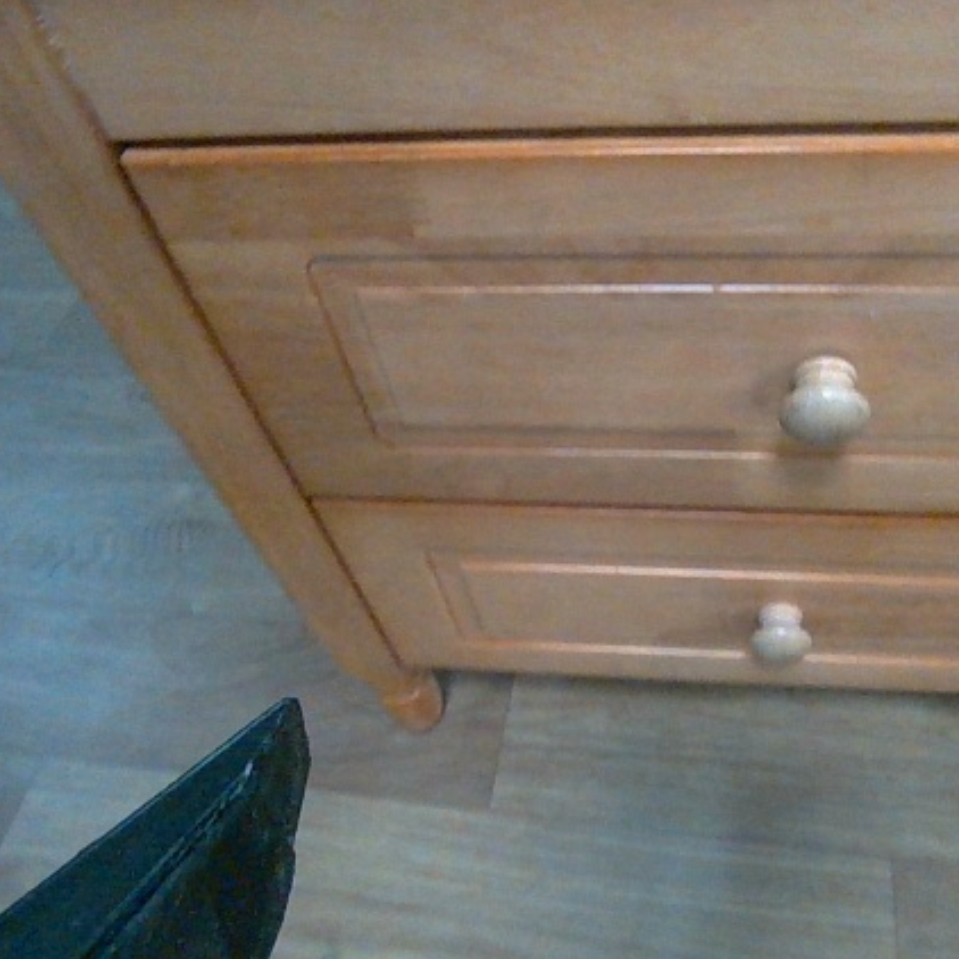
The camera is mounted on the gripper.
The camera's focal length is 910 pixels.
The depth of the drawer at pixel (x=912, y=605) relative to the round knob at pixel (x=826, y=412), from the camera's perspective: farther.
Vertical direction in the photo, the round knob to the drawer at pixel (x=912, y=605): down.
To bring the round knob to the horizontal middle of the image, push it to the left.
